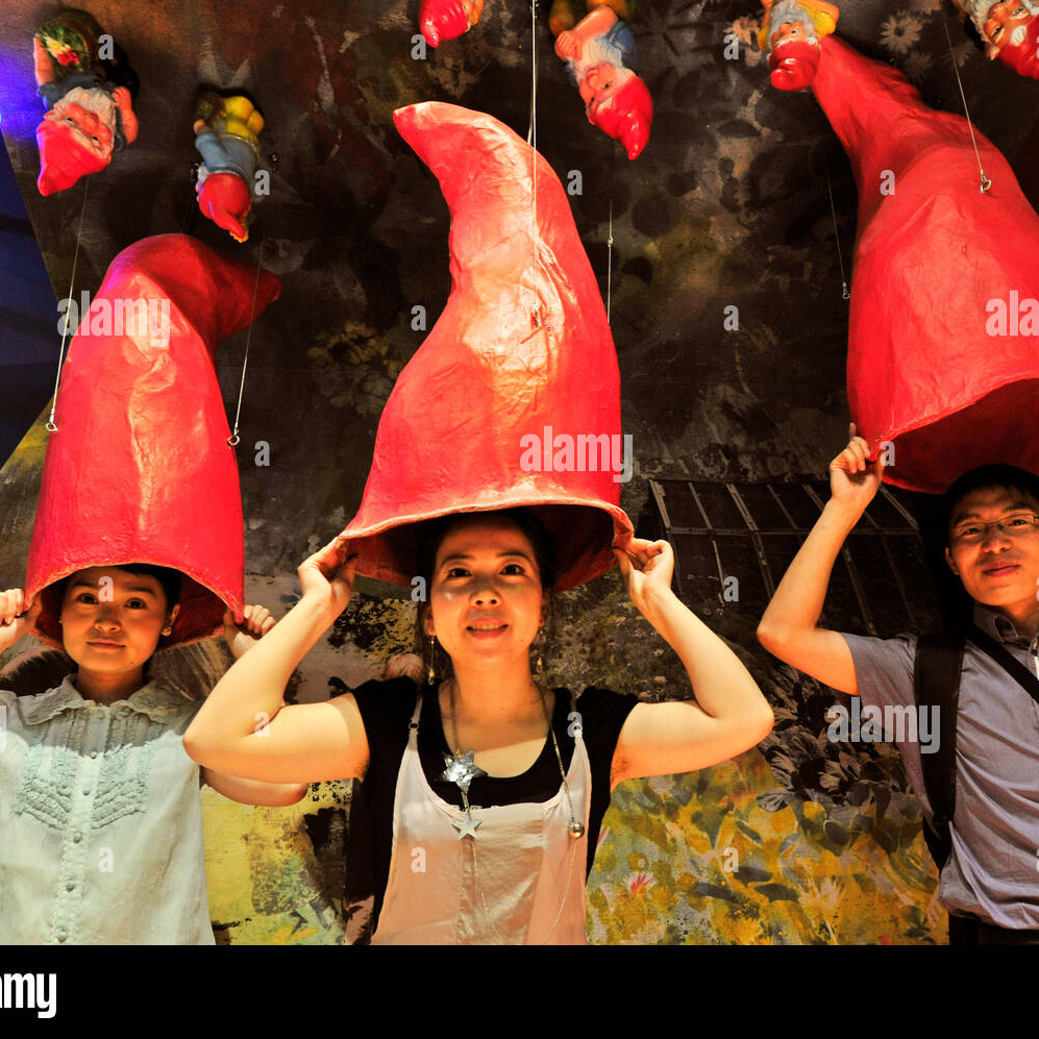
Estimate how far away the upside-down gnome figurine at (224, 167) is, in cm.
238.1
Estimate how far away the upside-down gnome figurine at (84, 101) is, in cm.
228.9
